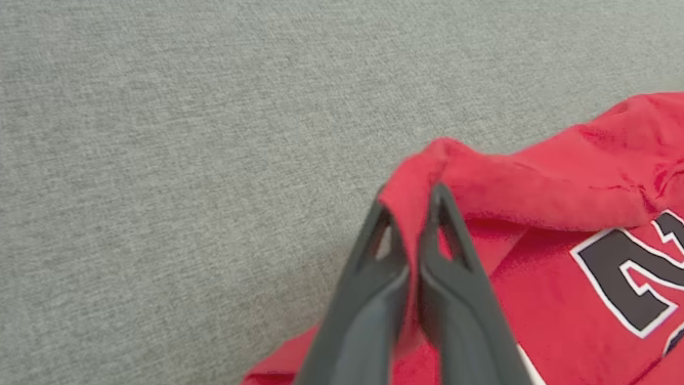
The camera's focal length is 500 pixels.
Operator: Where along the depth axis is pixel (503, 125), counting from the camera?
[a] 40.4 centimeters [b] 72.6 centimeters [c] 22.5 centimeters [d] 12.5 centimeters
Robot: [c]
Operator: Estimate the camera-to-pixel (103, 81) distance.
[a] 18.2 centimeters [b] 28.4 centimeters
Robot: [a]
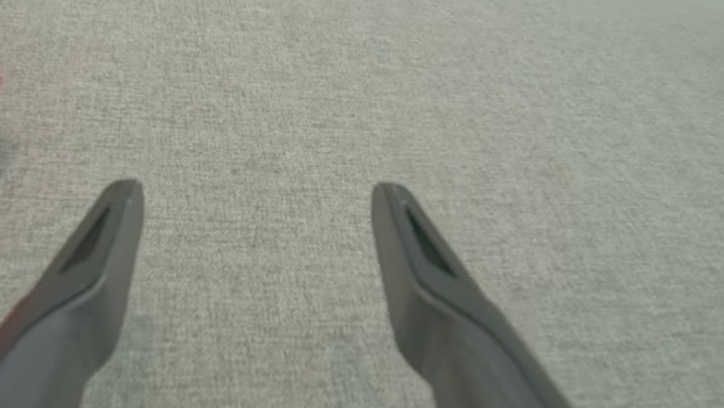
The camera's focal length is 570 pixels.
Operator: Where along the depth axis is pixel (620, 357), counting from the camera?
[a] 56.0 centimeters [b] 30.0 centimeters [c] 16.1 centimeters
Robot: [c]
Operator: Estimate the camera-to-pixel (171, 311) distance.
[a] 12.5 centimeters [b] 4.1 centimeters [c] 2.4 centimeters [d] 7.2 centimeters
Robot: [a]
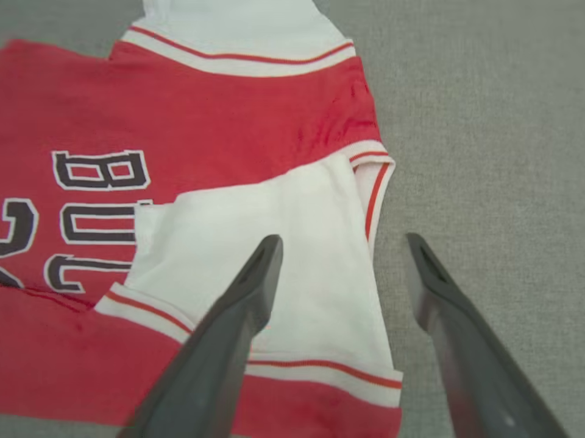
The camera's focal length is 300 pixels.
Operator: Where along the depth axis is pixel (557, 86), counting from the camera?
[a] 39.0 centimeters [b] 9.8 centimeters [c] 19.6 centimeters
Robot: [c]
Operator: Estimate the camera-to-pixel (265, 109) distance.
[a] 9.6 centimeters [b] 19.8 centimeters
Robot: [b]
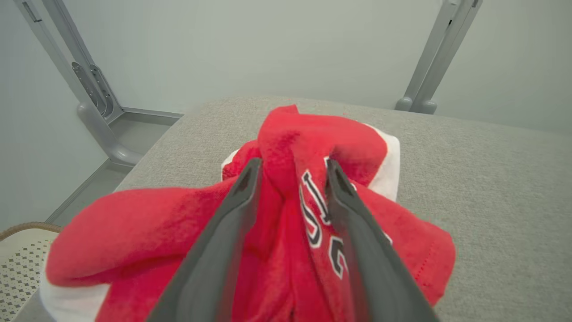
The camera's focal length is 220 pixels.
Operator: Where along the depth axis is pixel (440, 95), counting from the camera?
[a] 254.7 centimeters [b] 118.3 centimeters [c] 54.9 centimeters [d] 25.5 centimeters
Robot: [c]
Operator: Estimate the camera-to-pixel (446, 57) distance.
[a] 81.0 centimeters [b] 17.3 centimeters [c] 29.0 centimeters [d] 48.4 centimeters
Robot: [d]
